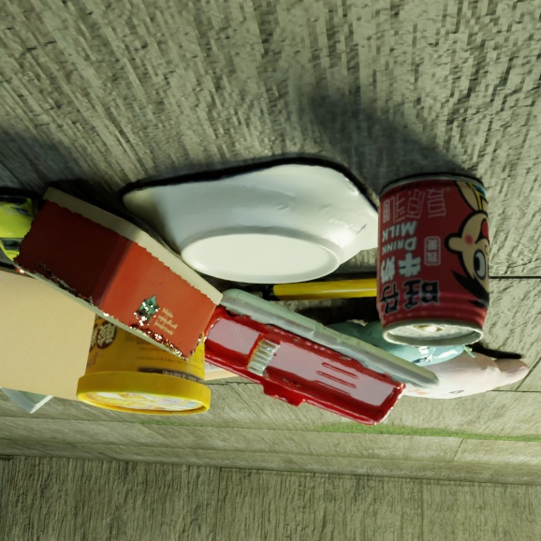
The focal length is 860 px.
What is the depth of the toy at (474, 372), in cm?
95.8
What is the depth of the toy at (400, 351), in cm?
84.3
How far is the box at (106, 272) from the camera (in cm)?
62.9
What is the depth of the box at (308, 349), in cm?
78.9
